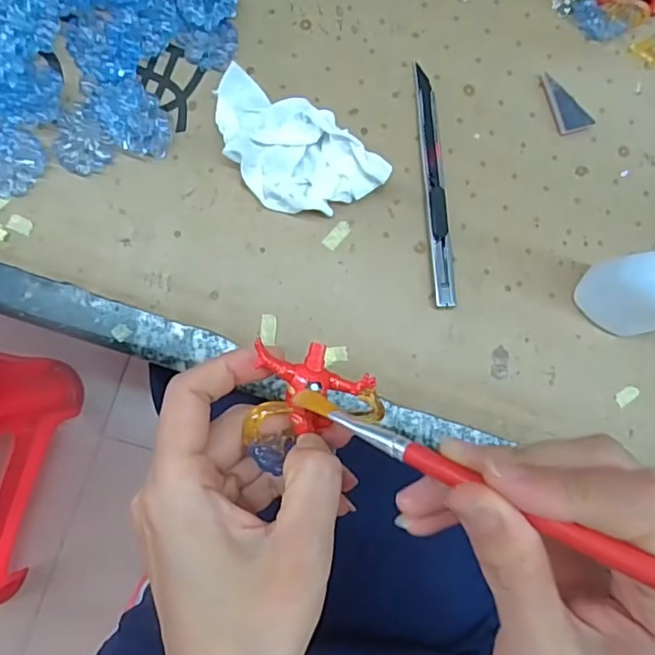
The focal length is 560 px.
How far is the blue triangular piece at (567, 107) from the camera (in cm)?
33.3
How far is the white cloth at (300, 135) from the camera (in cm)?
29.4
